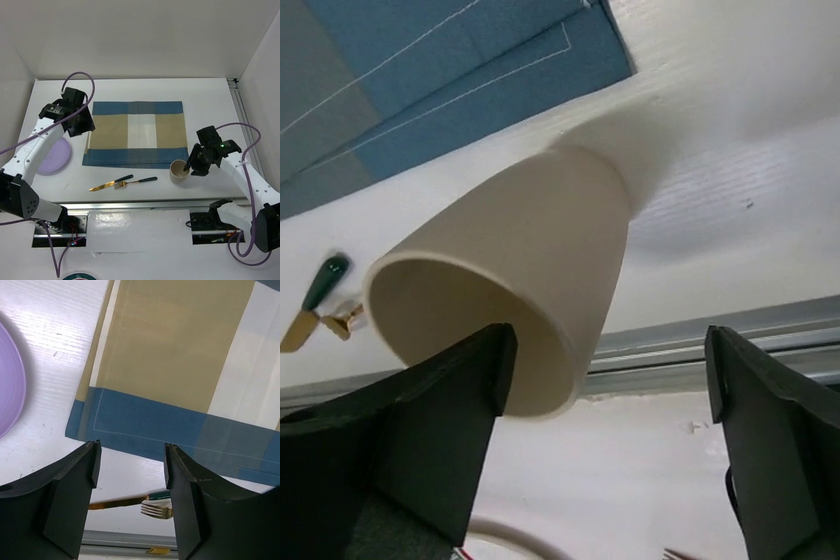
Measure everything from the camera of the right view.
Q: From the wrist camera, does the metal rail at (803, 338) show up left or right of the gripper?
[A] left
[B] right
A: B
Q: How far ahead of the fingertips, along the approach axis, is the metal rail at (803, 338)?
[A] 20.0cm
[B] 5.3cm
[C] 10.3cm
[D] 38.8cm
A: B
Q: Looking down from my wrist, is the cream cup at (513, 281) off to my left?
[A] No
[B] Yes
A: B
